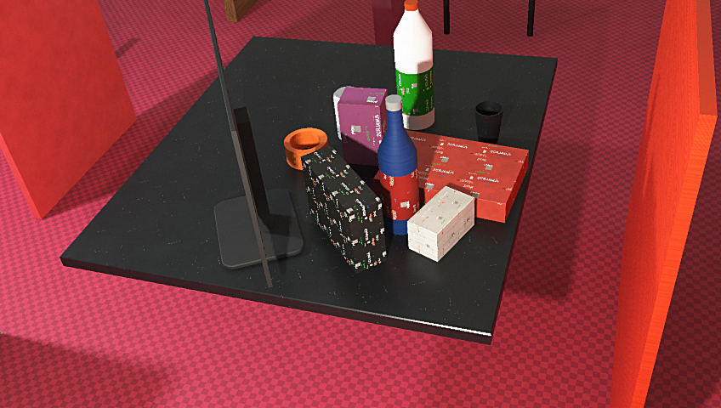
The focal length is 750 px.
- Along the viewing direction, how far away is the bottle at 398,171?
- 1.42 metres.
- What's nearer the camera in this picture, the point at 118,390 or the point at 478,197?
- The point at 478,197.
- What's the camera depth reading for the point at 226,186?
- 1.71 metres.
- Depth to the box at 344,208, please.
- 1.37 metres.
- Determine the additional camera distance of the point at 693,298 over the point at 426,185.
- 0.56 metres.
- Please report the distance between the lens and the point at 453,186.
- 1.55 metres.
